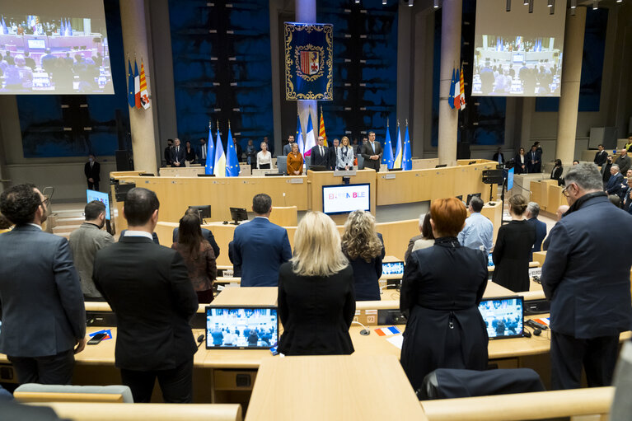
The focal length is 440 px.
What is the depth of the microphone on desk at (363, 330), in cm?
303.2
